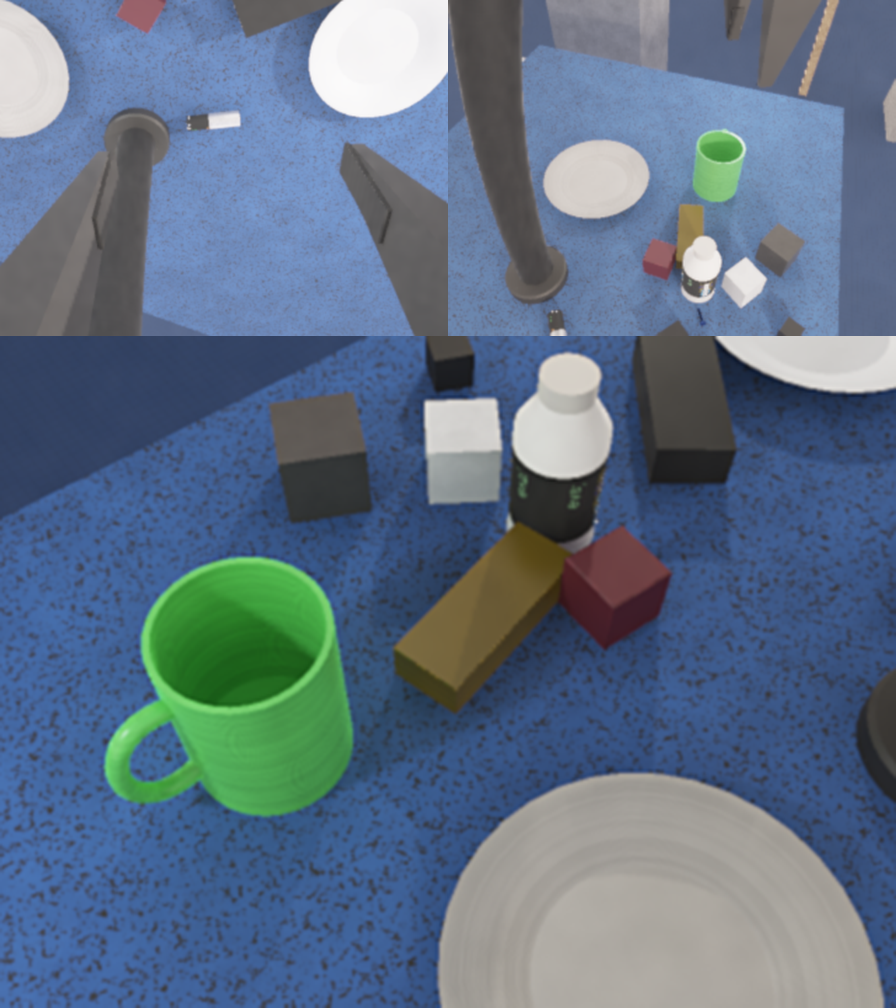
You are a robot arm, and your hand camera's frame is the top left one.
I'm trying to figure out how much farther back point column 73, row 156 is than the block at column 142, row 5. Any idea? (in inches) 6.1
What distance is point column 384, row 125 from the camera at? (in inches) 23.6
Give the depth of point column 101, row 93 relative to the camera. (in inches) 21.0
